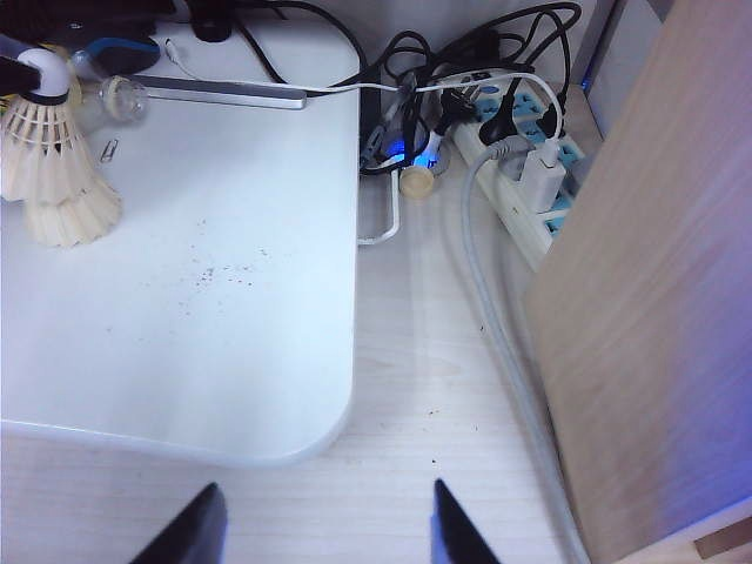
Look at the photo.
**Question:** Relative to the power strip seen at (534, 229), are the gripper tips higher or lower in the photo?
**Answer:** The gripper tips are lower in the photo.

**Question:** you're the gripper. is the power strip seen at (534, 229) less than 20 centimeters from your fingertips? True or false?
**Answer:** false

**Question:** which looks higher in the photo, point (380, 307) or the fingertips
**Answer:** In the photo, point (380, 307) appears higher than the fingertips.

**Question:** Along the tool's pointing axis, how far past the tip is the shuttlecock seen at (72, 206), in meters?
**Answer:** About 0.249 meters.

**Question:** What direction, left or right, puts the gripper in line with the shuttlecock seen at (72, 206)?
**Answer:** Left, as far as I can tell.

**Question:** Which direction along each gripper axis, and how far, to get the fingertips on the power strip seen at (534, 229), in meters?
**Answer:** It's 0.127 meters right, 0.114 meters down and 0.340 meters forward in the gripper's frame.

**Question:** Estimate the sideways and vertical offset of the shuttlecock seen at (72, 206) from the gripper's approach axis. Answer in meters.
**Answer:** Move 0.193 meters left and 0.056 meters down.

